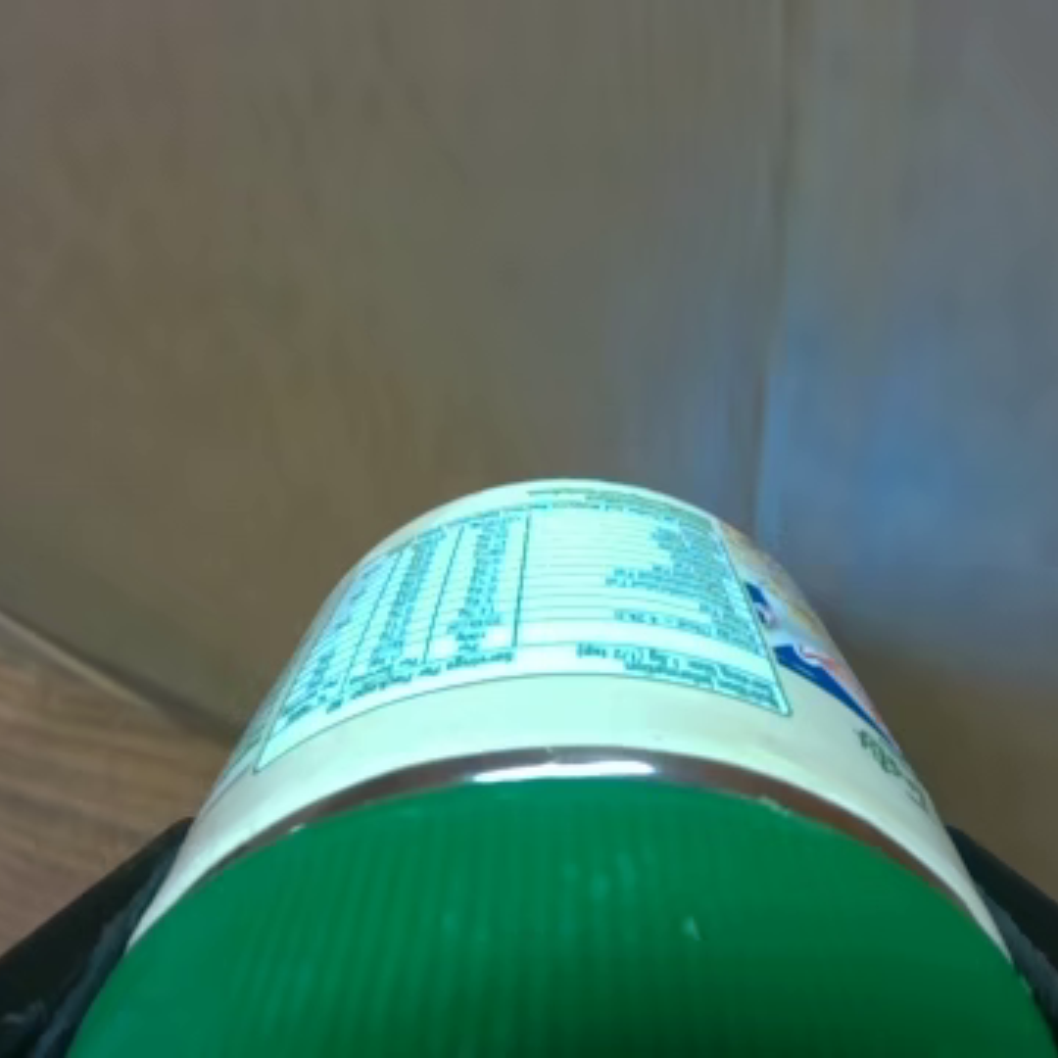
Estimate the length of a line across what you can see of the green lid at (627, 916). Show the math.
Real span: about 5.3 cm
Endpoints: (162, 918), (965, 916)
Span in the image = sqrt((965 - 162)^2 + (918 - 916)^2) = 803 px
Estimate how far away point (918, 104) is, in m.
0.117
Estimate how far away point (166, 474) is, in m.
0.266
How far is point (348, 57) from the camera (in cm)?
15.9
